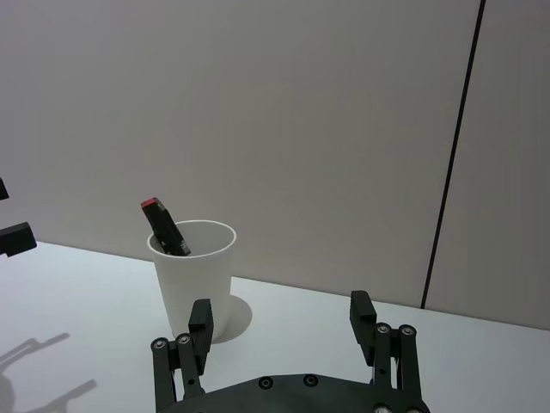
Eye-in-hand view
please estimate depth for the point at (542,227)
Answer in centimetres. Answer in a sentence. Relative to the camera, the point at (542,227) sits at a depth of 33.8 cm.
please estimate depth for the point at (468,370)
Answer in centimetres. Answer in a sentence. Relative to the camera, the point at (468,370) sits at a depth of 32.4 cm.
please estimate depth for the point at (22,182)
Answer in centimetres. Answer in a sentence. Relative to the camera, the point at (22,182) sits at a depth of 53.8 cm.
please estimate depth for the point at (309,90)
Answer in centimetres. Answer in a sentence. Relative to the camera, the point at (309,90) sits at a depth of 36.7 cm.
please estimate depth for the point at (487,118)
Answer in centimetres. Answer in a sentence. Relative to the camera, the point at (487,118) sits at a depth of 32.3 cm.
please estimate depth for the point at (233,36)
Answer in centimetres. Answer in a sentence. Relative to the camera, the point at (233,36) sits at a depth of 37.4 cm.
